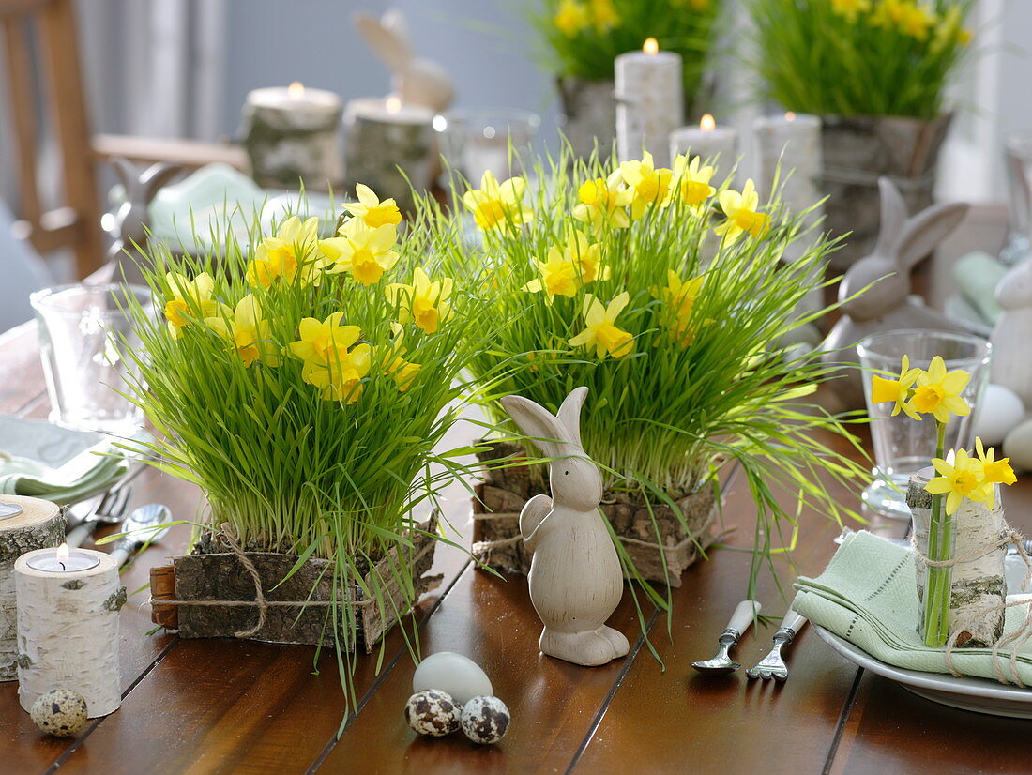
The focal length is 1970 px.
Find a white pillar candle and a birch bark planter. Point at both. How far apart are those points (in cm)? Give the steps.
White pillar candle: pixel (68, 626), depth ≈ 119.3 cm
Birch bark planter: pixel (297, 589), depth ≈ 129.1 cm
Difference across the image ≈ 12.8 cm
Depth difference = 129.1 - 119.3 = 9.8 cm
Total distance = sqrt(difference across the image^2 + depth difference^2) = sqrt(12.8^2 + 9.8^2) = 16.1 cm
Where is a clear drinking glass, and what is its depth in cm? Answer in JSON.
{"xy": [906, 432], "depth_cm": 156.0}
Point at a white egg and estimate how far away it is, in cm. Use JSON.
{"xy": [452, 676], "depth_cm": 121.5}
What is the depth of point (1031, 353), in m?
1.696
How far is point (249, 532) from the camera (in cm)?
130.2
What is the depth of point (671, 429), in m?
1.355
